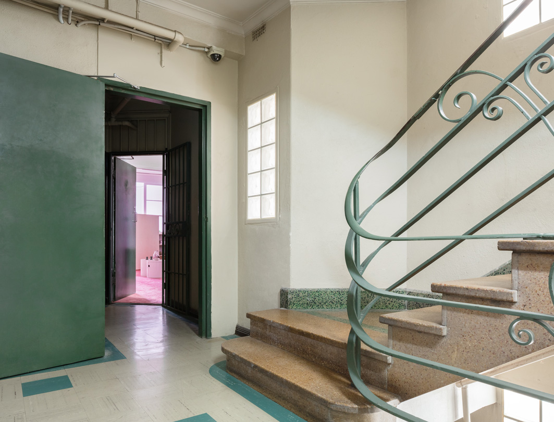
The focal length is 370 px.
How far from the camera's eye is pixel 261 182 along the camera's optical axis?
145 inches

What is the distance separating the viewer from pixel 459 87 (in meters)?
2.89

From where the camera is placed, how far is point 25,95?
9.04ft

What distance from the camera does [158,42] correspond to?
11.6ft

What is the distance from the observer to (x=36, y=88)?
110 inches

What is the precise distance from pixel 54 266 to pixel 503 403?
9.65 ft

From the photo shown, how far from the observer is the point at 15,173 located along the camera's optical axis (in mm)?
2693

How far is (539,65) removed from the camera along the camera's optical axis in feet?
4.74

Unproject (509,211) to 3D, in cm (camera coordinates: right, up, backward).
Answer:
(159, 0, -255)

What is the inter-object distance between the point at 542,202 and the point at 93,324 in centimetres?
340

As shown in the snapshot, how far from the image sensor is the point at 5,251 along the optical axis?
2.63 metres

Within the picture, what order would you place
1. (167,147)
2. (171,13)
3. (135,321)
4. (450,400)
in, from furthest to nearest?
(167,147)
(135,321)
(171,13)
(450,400)

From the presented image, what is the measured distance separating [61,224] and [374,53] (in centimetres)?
300

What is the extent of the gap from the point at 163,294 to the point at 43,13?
150 inches

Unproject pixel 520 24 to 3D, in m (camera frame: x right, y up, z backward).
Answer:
(1.71, 1.31, -2.62)

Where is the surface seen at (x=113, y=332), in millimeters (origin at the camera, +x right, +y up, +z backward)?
(-1723, -1284, -3930)

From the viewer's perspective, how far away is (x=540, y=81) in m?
2.45

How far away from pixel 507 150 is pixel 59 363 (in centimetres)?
363

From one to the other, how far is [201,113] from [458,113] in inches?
94.3

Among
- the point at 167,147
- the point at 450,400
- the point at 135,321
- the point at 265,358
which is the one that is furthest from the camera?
the point at 167,147

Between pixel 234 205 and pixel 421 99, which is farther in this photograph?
pixel 234 205

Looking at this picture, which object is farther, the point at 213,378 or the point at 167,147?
the point at 167,147

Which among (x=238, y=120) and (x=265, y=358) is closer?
(x=265, y=358)
